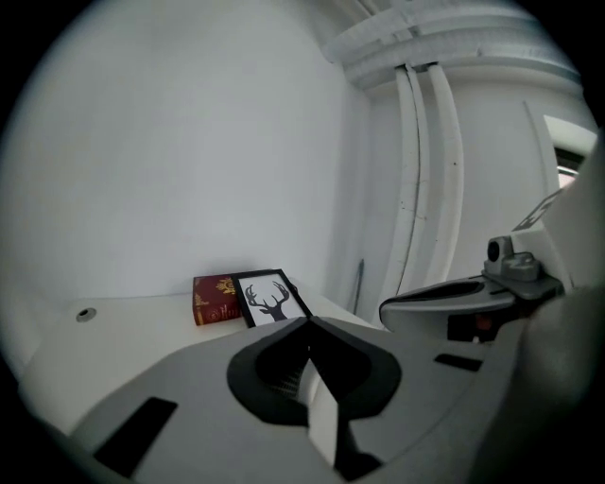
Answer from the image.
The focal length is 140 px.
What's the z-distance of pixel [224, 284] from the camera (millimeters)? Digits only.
357

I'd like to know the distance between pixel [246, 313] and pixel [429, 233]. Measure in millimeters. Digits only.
675

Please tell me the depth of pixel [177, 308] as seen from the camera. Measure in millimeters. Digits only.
272

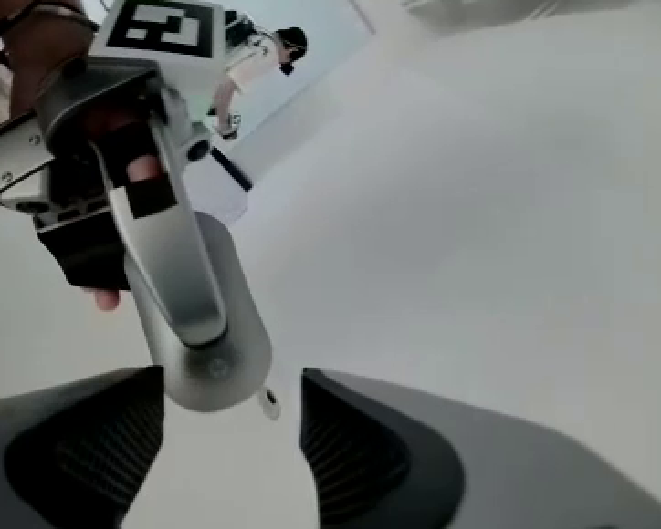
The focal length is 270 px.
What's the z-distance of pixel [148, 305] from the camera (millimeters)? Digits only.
104

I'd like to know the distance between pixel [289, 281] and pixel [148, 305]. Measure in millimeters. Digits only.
780

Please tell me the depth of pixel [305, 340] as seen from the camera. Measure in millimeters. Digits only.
678

